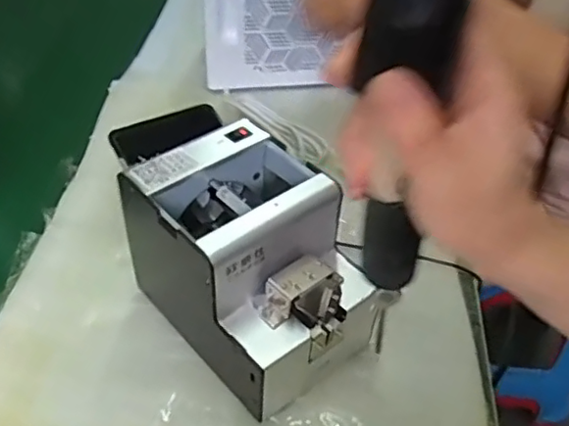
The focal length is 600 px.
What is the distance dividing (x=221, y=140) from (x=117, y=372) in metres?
0.212

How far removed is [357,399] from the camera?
48.5cm

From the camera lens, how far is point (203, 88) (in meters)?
0.822

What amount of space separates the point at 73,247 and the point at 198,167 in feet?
0.659

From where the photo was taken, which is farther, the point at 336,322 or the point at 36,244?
the point at 36,244

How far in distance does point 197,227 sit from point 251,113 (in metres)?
0.271

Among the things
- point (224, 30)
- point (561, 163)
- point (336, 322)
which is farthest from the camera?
point (561, 163)

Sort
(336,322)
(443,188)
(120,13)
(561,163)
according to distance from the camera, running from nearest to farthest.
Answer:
(443,188) < (336,322) < (561,163) < (120,13)

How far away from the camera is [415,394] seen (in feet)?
1.610

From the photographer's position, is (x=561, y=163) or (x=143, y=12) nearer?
(x=561, y=163)

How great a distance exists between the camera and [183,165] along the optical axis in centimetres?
47.1

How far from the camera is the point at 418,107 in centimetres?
25.4

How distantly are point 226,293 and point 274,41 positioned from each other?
1.451 ft

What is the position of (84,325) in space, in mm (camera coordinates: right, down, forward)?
(-179, 101, 527)

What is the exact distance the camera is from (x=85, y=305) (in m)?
0.545

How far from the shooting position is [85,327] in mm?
526

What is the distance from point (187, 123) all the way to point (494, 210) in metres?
0.451

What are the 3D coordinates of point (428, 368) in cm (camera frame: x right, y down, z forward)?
(12.0, 13.1, 50.5)

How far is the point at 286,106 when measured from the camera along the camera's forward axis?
841mm

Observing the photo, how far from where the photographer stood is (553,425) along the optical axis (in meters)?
1.220

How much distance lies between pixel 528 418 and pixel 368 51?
3.888 feet

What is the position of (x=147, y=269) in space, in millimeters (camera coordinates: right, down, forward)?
(-123, 51, 534)

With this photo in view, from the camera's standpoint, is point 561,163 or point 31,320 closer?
point 31,320
